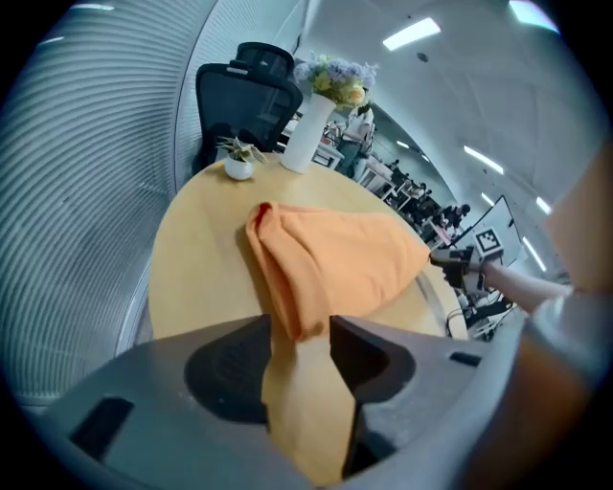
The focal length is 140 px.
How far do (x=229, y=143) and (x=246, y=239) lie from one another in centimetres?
20.0

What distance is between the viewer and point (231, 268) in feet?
0.506

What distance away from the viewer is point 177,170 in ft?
1.942

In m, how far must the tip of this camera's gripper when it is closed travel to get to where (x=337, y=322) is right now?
0.027

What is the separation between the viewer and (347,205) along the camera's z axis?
17.28 inches

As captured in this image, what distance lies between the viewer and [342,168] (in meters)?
1.589

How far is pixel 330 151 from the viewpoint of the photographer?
4.479ft

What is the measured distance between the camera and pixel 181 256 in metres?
0.134

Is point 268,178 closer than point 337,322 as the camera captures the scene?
No

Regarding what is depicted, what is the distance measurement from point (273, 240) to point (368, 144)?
72.78 inches

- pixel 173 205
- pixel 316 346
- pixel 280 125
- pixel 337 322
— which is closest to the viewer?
pixel 337 322

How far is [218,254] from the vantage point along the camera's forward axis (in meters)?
0.158

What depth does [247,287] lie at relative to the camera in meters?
0.149

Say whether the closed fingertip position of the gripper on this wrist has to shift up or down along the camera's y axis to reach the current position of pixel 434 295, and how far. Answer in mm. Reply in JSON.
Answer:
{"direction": "down", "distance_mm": 97}

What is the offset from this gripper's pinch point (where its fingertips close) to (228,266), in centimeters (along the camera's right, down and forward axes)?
(-9.5, -2.9, 4.4)

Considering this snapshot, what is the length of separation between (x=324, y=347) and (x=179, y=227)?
230mm

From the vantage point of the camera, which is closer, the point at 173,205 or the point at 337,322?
the point at 337,322

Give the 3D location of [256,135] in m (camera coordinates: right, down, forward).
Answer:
(-0.221, -0.513, 0.558)

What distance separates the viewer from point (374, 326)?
0.232 feet

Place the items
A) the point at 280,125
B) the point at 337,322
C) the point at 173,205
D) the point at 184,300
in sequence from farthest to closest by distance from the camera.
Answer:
1. the point at 280,125
2. the point at 173,205
3. the point at 184,300
4. the point at 337,322

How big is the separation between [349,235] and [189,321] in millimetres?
215

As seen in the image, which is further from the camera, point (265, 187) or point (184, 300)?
point (265, 187)

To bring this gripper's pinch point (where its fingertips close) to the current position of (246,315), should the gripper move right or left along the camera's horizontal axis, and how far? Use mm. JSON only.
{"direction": "left", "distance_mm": 65}

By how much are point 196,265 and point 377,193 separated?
4.905 meters

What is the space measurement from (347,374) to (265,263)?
11.3 cm

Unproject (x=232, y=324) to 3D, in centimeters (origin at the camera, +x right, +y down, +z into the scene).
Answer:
(-4.1, 4.6, 7.2)

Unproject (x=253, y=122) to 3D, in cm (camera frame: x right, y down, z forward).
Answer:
(-22.6, -55.5, 51.0)
